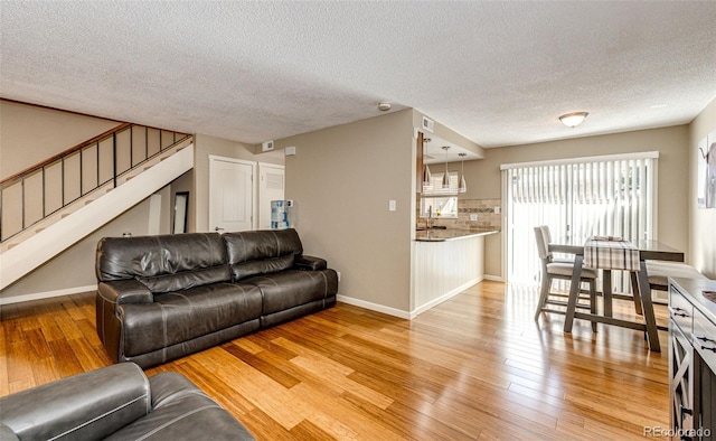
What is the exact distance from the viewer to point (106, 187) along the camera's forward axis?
4242 mm

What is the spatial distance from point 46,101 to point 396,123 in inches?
150

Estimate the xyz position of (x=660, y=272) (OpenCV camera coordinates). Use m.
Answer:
(2.95, 0.51, 3.08)

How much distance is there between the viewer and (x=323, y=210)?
442 cm

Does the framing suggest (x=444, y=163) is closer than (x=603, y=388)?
No

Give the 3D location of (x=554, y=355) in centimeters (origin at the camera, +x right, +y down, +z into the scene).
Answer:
(165, 113, 264)

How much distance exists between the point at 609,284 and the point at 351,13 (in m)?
3.54

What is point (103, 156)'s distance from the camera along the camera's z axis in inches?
181

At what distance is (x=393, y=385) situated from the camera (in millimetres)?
2188

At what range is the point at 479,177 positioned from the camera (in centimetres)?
566

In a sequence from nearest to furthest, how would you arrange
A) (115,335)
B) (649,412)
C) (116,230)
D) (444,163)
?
(649,412) < (115,335) < (116,230) < (444,163)

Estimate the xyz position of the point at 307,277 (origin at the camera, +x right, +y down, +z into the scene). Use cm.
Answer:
(-59, 65, 363)

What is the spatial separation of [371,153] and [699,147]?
139 inches

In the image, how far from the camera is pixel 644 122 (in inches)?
153

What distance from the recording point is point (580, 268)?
10.5ft

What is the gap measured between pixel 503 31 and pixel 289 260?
10.5 ft

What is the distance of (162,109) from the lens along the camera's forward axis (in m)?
3.69

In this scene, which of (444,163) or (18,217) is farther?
(444,163)

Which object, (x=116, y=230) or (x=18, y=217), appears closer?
(x=18, y=217)

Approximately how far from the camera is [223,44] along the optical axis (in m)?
2.25

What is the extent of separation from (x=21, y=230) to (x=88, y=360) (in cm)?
261

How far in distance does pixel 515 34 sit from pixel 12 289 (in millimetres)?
6142

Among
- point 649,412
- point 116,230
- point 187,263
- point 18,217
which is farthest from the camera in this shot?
point 116,230
